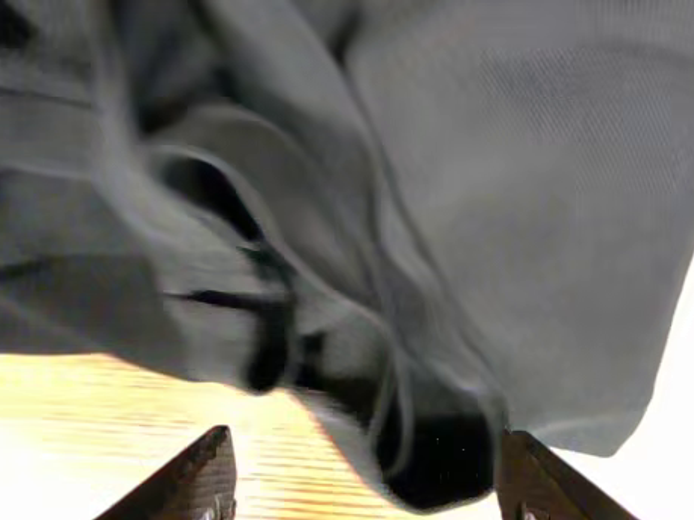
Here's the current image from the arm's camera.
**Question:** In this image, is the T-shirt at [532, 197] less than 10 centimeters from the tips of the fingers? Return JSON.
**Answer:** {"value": true}

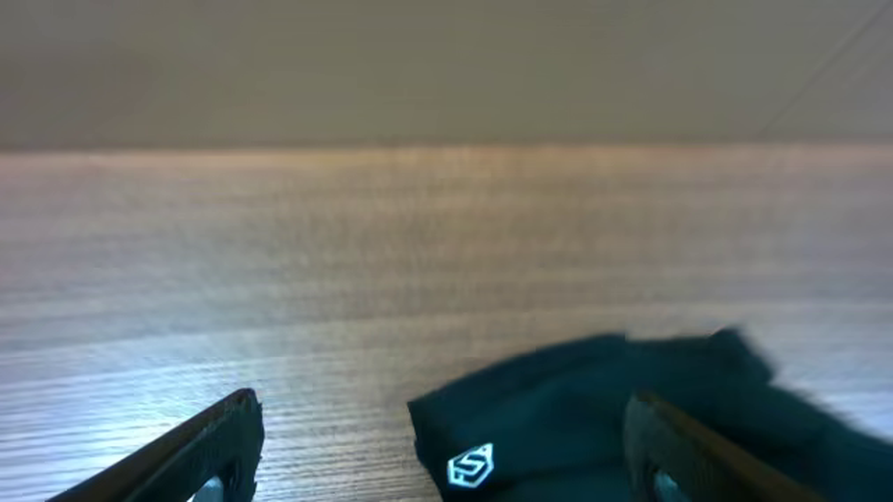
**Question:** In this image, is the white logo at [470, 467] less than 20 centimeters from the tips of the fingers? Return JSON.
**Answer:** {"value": true}

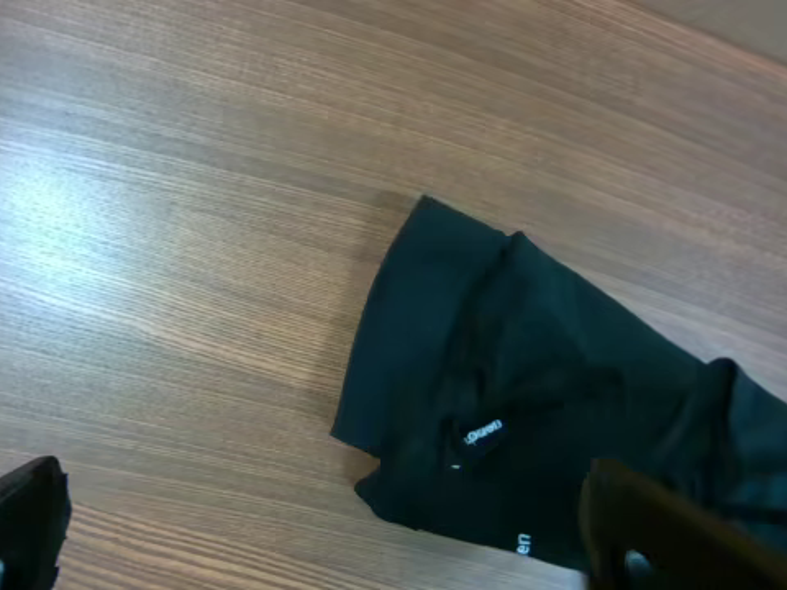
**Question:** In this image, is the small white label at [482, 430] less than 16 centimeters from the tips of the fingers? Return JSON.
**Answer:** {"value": false}

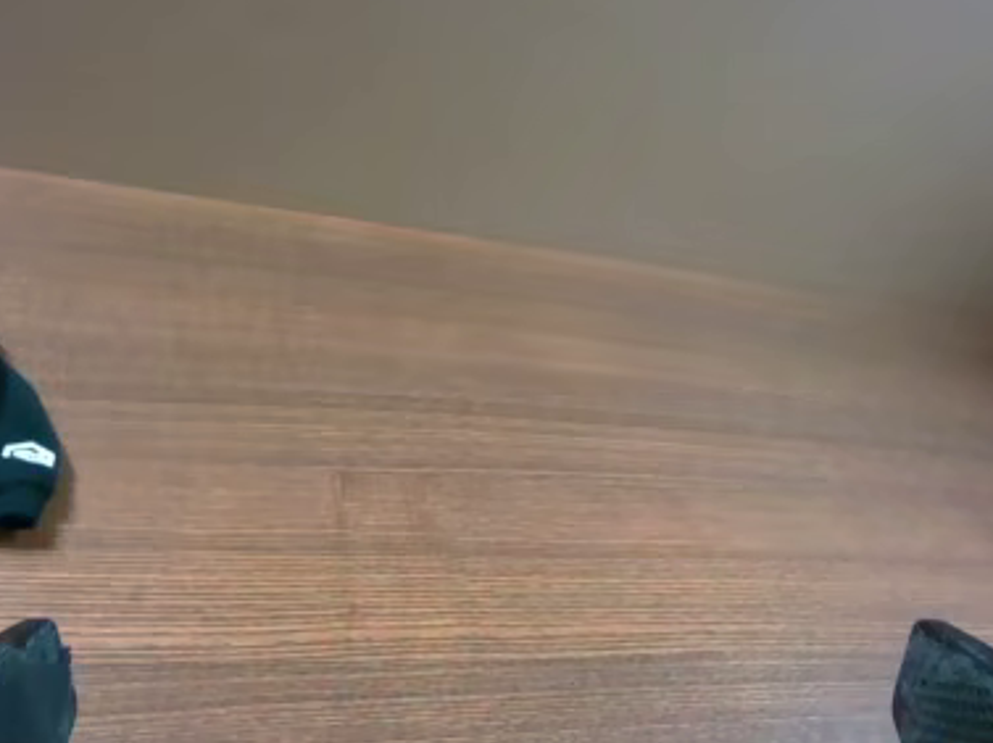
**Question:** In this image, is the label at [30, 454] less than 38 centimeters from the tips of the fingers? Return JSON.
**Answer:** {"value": true}

